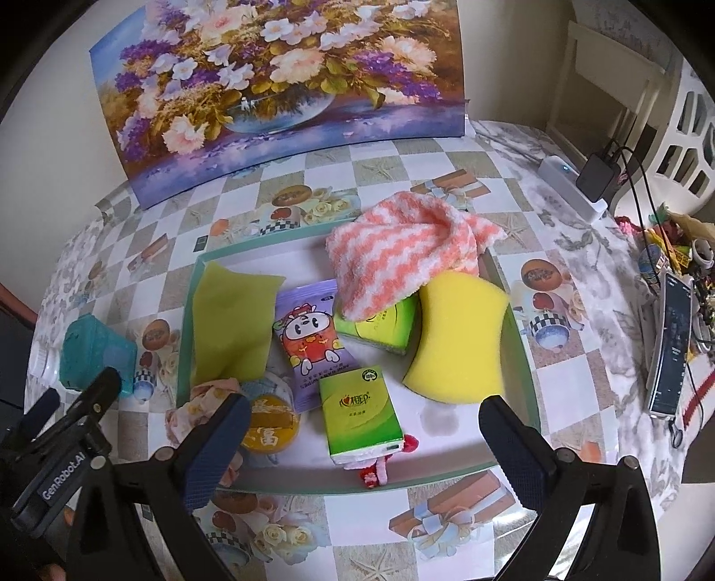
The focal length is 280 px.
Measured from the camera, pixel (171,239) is 32.2 centimeters away.
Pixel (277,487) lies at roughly 18.4 centimeters from the camera.
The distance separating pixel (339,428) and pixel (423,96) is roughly 43.0 centimeters.
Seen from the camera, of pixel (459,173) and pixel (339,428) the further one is pixel (459,173).
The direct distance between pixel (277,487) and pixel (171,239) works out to 35.7 centimeters.
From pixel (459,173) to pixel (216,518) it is 47.7 centimeters.
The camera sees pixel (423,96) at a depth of 30.3 centimeters.
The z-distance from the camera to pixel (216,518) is 17.5 centimeters.
